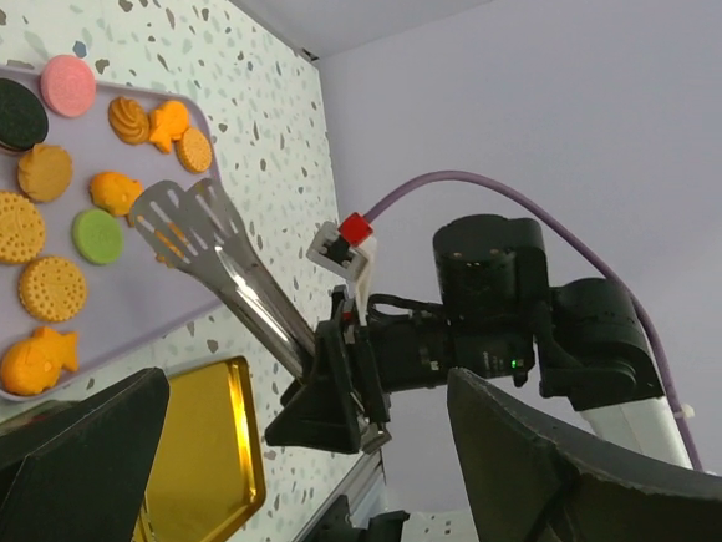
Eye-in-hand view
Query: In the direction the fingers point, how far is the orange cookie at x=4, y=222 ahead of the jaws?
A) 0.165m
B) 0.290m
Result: A) 0.165m
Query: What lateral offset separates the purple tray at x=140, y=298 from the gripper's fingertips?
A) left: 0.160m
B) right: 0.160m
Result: A) left: 0.160m
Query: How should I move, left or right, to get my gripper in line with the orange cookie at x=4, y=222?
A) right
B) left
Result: B) left
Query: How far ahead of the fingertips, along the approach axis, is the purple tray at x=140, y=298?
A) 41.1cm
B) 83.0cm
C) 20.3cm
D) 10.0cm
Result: C) 20.3cm
